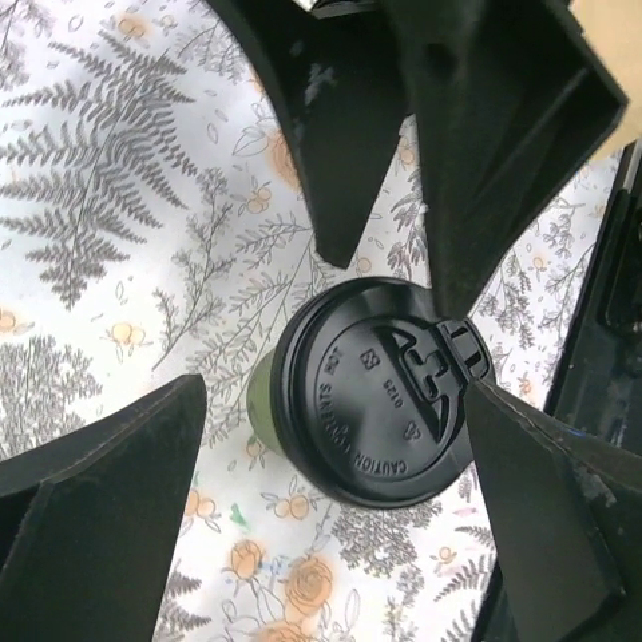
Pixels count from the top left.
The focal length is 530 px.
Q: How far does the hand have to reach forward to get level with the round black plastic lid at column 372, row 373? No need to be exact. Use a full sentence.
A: Looking down the gripper's axis, the fingertips are behind the round black plastic lid at column 372, row 373 by 1 inch.
